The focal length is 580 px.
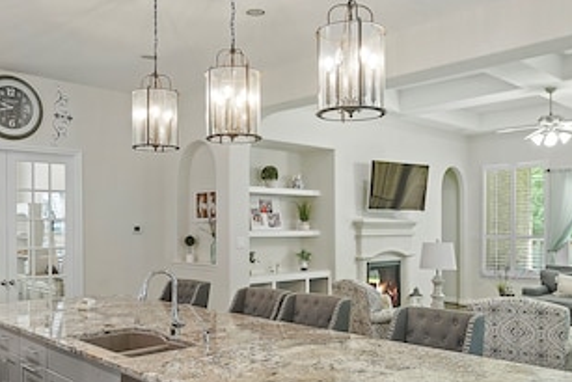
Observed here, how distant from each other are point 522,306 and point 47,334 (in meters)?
3.22

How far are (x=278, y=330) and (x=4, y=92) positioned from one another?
421 centimetres

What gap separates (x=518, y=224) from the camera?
9.23 metres

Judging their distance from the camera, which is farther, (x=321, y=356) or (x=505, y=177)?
(x=505, y=177)

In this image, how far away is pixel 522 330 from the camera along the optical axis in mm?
4189

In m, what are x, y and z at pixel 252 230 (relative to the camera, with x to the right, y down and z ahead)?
(-0.40, 0.47, 6.67)

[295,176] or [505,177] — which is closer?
[295,176]

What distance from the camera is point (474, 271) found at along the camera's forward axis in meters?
9.62

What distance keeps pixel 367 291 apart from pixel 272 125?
2.52 meters

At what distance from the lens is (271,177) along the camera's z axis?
22.8 ft

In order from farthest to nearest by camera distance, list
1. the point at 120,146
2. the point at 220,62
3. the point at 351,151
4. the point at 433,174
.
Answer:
1. the point at 433,174
2. the point at 351,151
3. the point at 120,146
4. the point at 220,62

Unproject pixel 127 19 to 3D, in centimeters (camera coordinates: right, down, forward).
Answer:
(-119, -127, 436)

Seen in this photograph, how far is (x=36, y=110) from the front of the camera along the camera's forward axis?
5.89m

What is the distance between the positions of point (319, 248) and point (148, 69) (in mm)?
3199

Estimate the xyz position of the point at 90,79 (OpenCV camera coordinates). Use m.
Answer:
(-2.04, -1.15, 6.02)

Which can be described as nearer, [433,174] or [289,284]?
[289,284]

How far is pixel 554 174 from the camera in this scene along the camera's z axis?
346 inches

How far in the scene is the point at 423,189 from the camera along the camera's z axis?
28.0 ft

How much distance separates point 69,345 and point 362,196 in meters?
5.65

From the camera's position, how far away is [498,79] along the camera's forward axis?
21.1ft

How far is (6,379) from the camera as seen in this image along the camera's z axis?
128 inches

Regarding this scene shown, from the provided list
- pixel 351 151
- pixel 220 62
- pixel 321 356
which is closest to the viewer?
pixel 321 356

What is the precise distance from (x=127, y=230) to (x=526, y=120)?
239 inches
